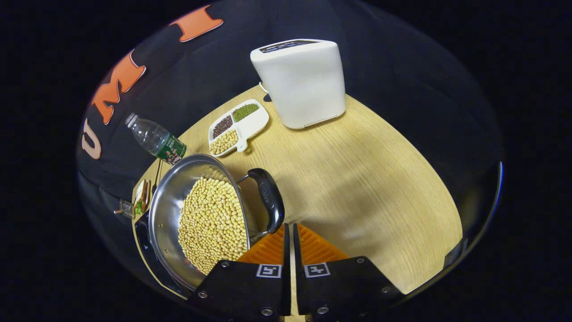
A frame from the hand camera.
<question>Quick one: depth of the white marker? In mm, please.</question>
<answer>Not in frame</answer>
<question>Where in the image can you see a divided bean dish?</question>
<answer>(x=239, y=127)</answer>
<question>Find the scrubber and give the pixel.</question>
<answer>No scrubber in this image</answer>
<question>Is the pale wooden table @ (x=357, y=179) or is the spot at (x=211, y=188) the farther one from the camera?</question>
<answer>spot at (x=211, y=188)</answer>
